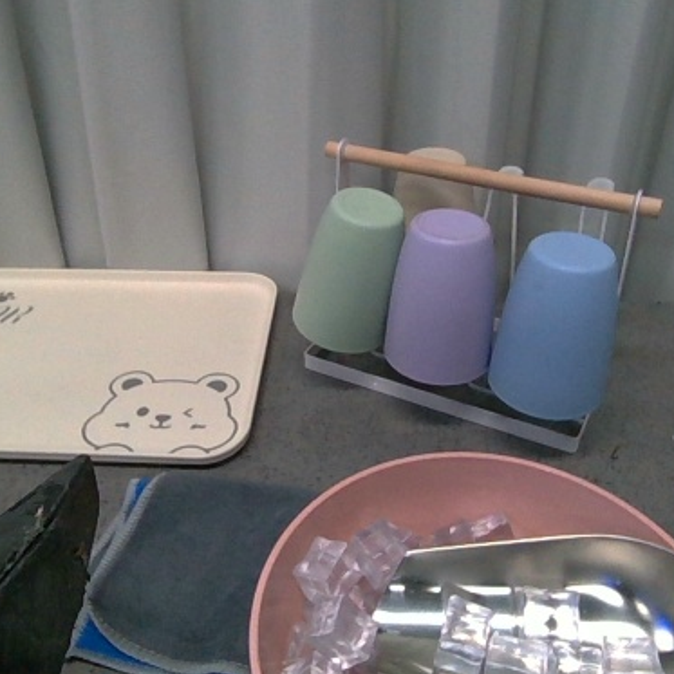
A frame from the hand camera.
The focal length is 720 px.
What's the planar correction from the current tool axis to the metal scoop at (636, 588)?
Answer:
right: 12.6 cm, down: 18.2 cm
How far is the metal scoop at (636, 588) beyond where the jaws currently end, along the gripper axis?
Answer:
12.8 cm
